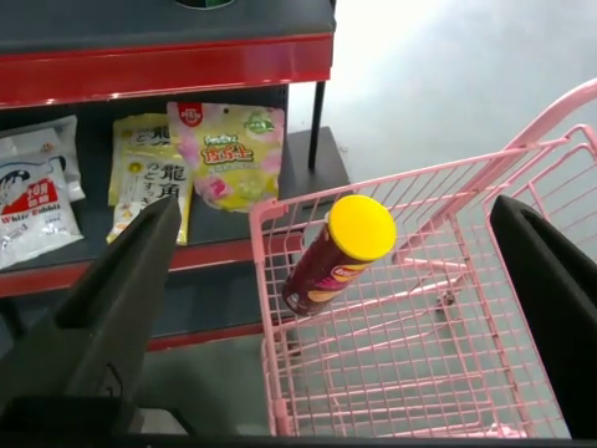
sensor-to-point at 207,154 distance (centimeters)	62.2
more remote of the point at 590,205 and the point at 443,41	point at 443,41
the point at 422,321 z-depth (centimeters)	117.3
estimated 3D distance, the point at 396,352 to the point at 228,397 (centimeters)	46.9
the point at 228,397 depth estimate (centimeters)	106.4
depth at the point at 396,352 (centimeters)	112.9
